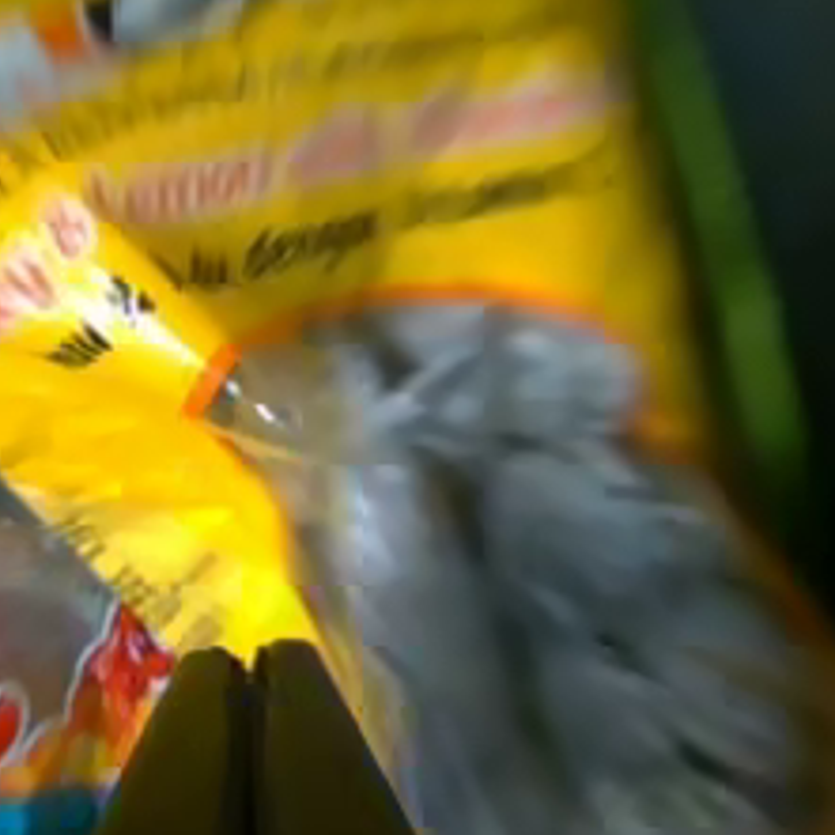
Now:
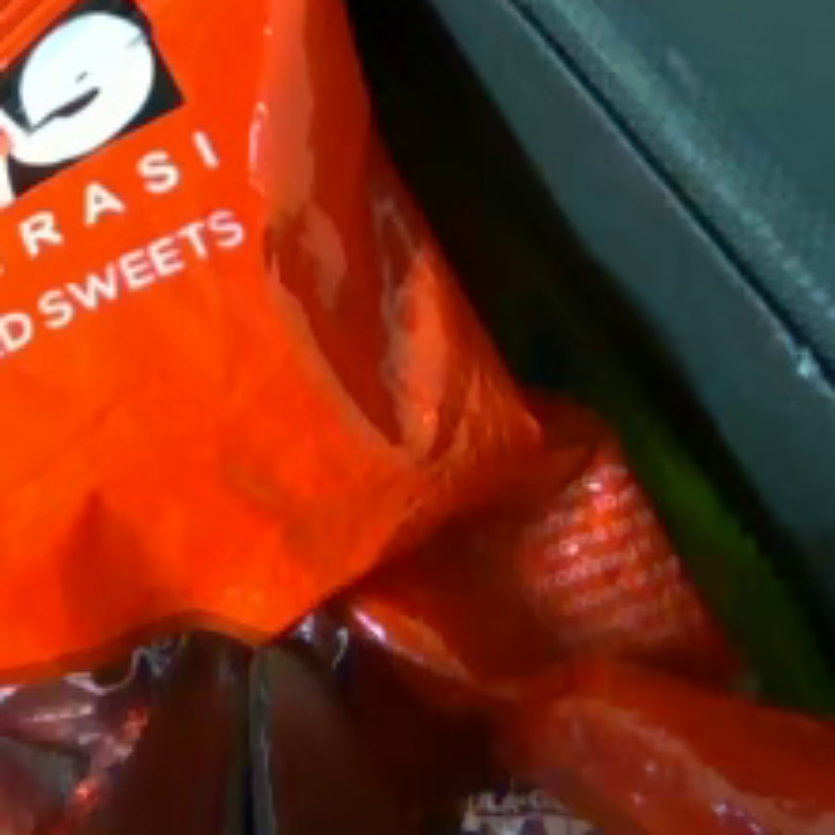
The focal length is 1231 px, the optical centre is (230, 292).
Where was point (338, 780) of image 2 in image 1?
on the gripper
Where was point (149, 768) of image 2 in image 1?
on the gripper
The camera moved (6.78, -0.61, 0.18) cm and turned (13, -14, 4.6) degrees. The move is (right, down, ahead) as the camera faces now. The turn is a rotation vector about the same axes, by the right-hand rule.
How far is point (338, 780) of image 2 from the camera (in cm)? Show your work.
Same point in image 1: it moves with the camera, so can't triangulate
Depth ≈ 7.0 cm
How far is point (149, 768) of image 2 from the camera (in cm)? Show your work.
Same point in image 1: it moves with the camera, so can't triangulate
Depth ≈ 7.2 cm
